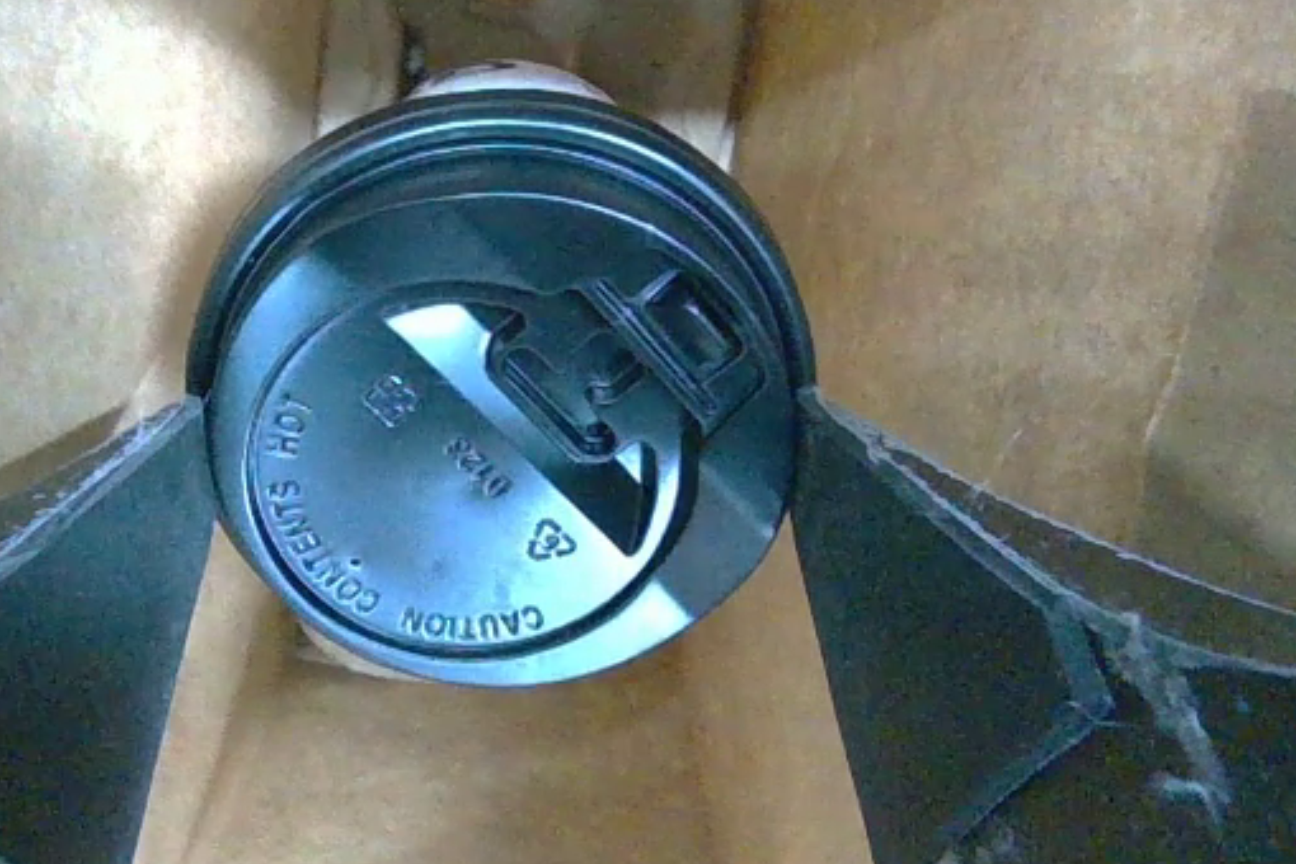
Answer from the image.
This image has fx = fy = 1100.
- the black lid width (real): 8 centimeters
